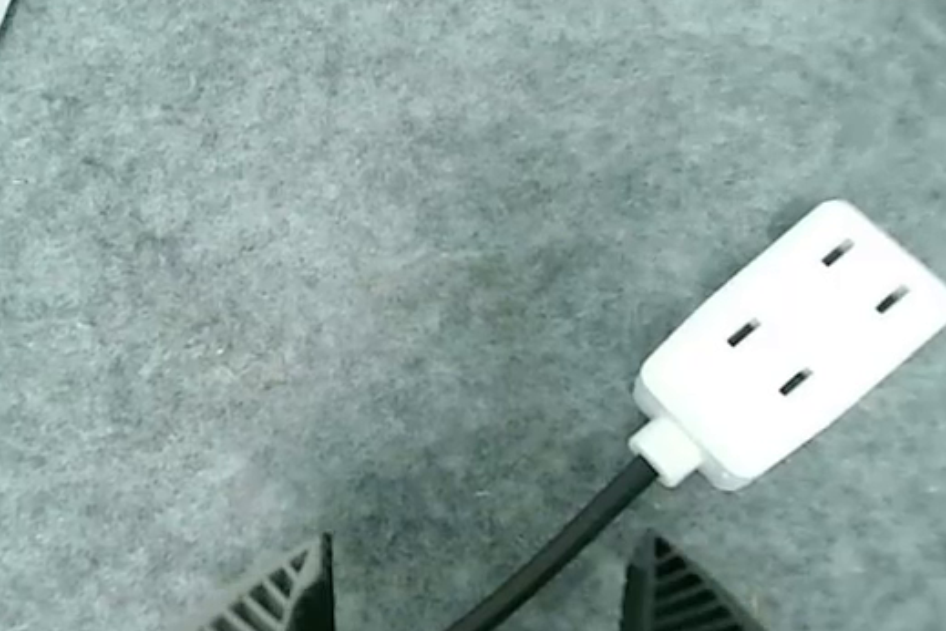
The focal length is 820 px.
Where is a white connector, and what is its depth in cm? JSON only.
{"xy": [832, 309], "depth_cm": 14.5}
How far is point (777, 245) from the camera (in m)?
0.151
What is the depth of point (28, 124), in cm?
20.9
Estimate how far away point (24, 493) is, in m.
0.182
